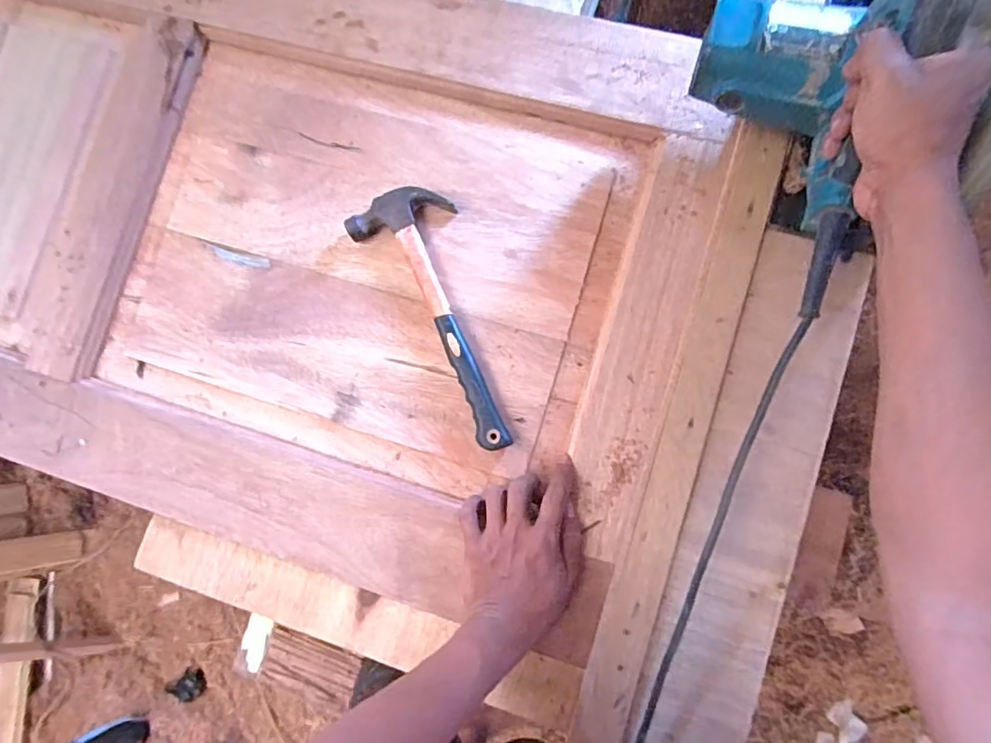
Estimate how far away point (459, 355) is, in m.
0.51
